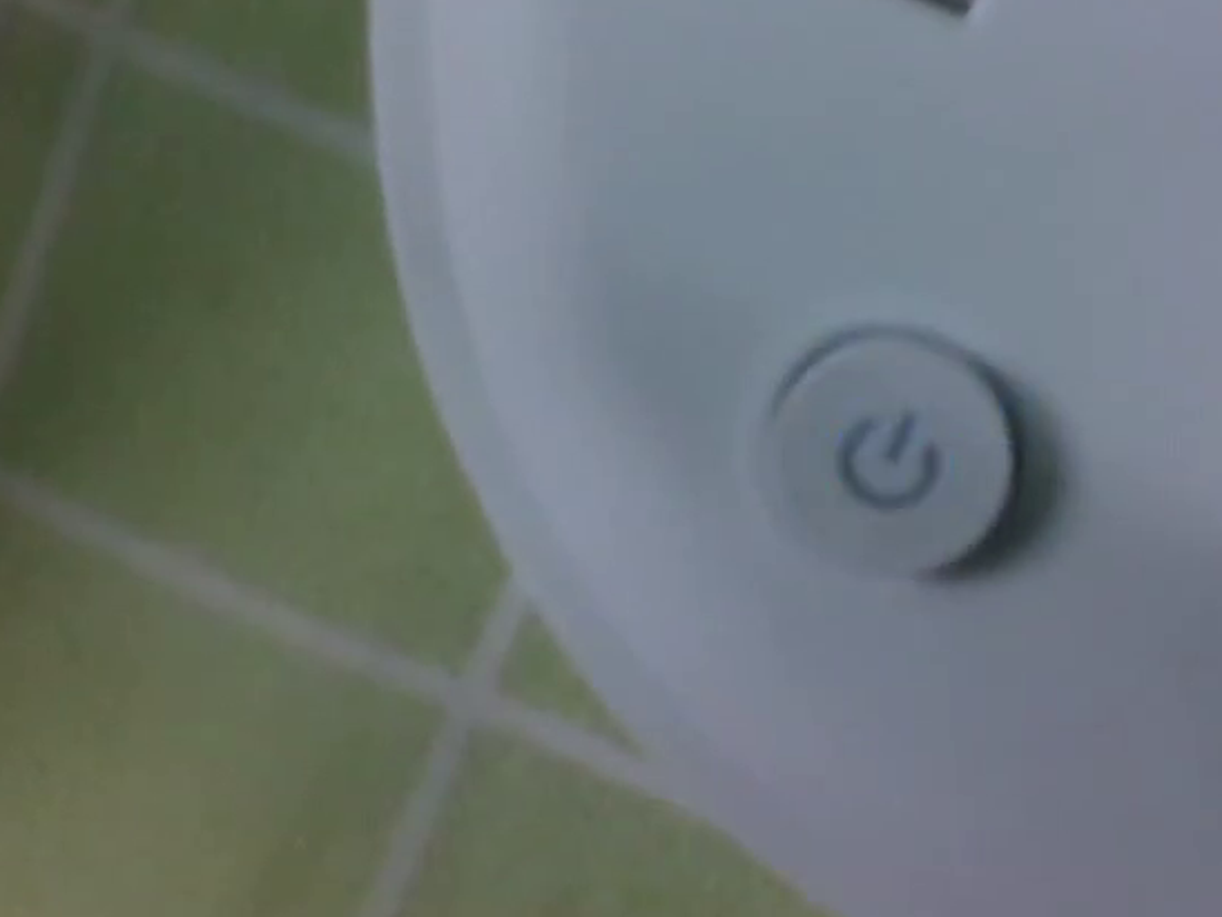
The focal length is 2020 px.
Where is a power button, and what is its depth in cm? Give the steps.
Position in the image: (884, 440)
Opposite edges: (779, 396), (1004, 508)
Size in the image = √((1004 - 779)² + (508 - 396)²) = 251 px
Actual size ≈ 1.5 cm
Depth = focal length · actual size / size in the image = 2020 · 1.5 / 251 = 12.1 cm
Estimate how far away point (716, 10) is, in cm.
12.0
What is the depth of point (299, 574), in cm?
16.4
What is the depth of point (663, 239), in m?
0.123
